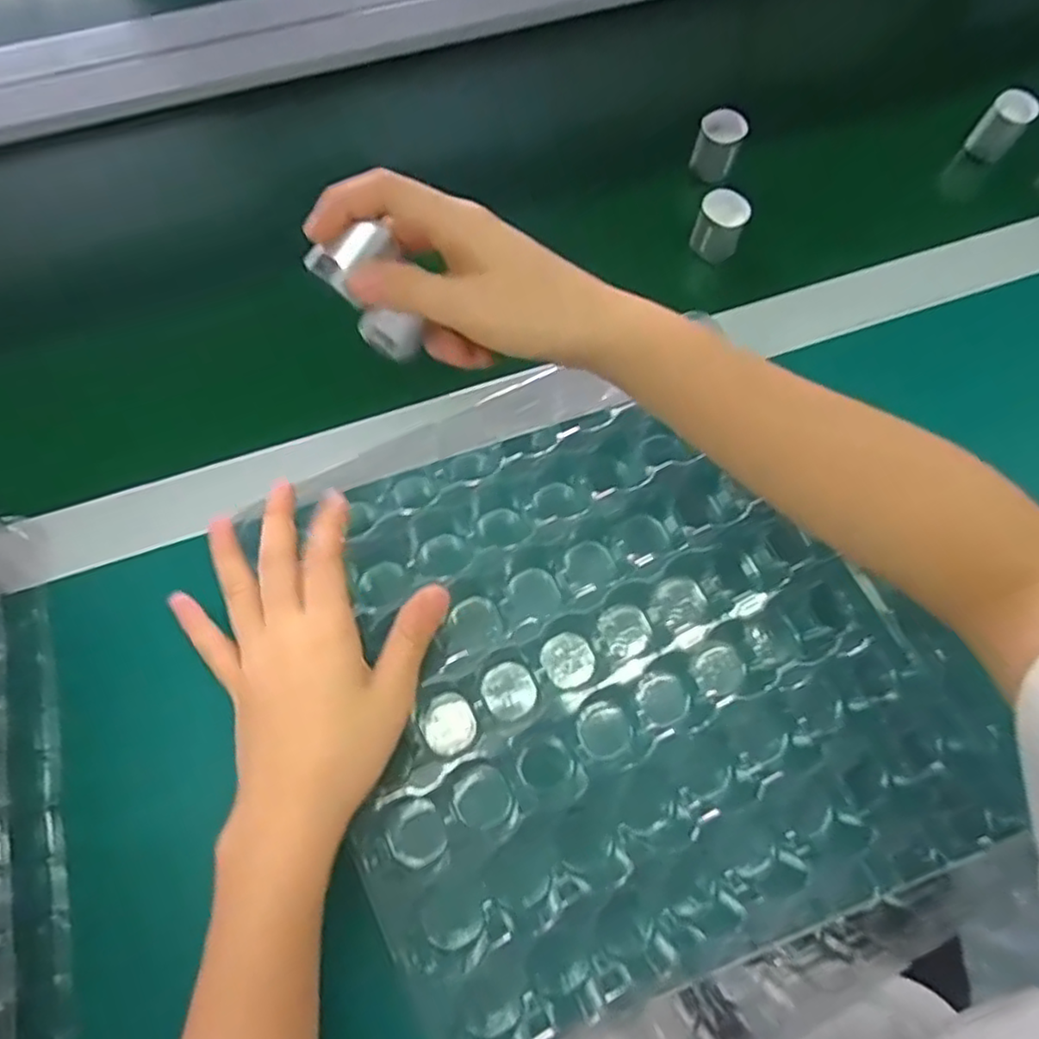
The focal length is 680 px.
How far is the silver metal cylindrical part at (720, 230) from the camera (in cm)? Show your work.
Edge pixels: (735, 191), (703, 260)
Actual span ≈ 5.1 cm
Span in pixels = √((735 − 703)² + (260 − 191)²) = 76 px
Depth = focal length × actual span / span in pixels = 680 × 5.1 / 76 = 45.6 cm
